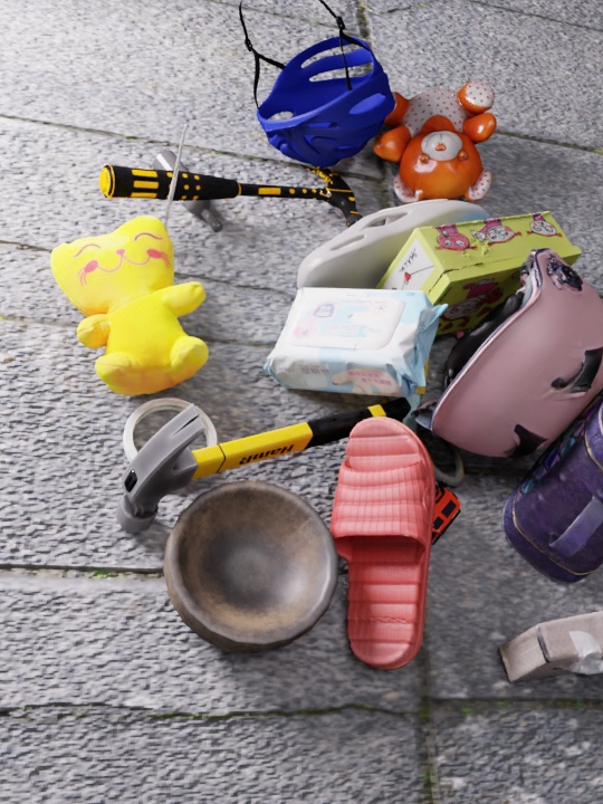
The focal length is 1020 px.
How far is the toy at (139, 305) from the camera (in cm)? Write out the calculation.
Opposite edges: (107, 233), (167, 389)
True span ≈ 17.3 cm
Span in pixels = sqrt((167 - 107)^2 + (389 - 233)^2) = 167 px
Depth = focal length * true span / span in pixels = 1020 * 17.3 / 167 = 105.7 cm
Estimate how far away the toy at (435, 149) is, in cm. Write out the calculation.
Opposite edges: (376, 138), (490, 137)
True span ≈ 14.6 cm
Span in pixels = sqrt((490 - 376)^2 + (138 - 137)^2) = 114 px
Depth = focal length * true span / span in pixels = 1020 * 14.6 / 114 = 130.6 cm
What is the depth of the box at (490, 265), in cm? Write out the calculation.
Opposite edges: (378, 287), (579, 250)
True span ≈ 24.0 cm
Span in pixels = sqrt((579 - 378)^2 + (287 - 250)^2) = 204 px
Depth = focal length * true span / span in pixels = 1020 * 24.0 / 204 = 120.0 cm
